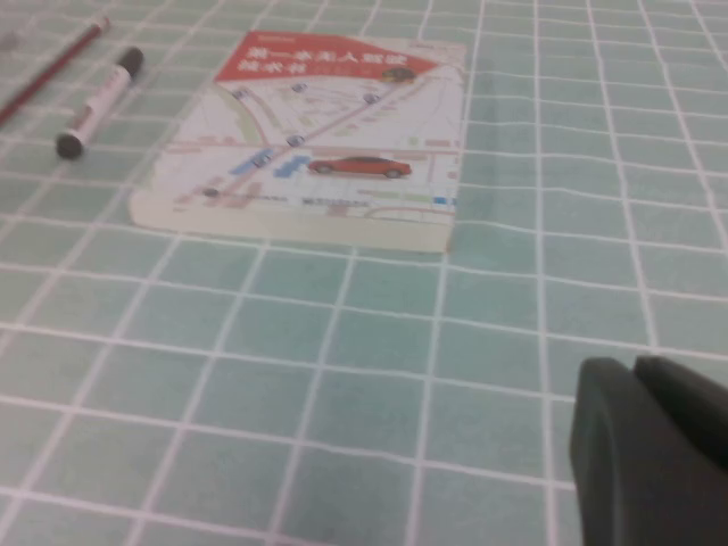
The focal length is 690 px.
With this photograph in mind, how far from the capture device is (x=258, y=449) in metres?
0.268

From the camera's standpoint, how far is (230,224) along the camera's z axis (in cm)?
37.4

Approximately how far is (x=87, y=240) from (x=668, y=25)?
1.564 feet

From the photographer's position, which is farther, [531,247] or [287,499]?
[531,247]

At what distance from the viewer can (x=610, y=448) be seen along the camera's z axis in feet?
0.309

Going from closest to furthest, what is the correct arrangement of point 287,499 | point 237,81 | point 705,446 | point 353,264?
point 705,446 < point 287,499 < point 353,264 < point 237,81

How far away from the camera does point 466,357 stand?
298 millimetres

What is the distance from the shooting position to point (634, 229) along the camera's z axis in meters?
0.362

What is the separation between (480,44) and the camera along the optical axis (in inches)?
21.85

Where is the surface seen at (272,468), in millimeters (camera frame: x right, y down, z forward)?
(-31, 71, 261)

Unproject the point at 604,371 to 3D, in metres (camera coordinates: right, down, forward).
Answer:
(0.039, 0.014, 0.107)

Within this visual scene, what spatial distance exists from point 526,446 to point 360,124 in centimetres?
24.3

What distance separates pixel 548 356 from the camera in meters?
0.296

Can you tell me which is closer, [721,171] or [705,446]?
[705,446]

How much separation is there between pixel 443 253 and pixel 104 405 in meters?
0.177

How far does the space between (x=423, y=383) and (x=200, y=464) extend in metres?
0.095

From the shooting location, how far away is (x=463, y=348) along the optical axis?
0.991 feet
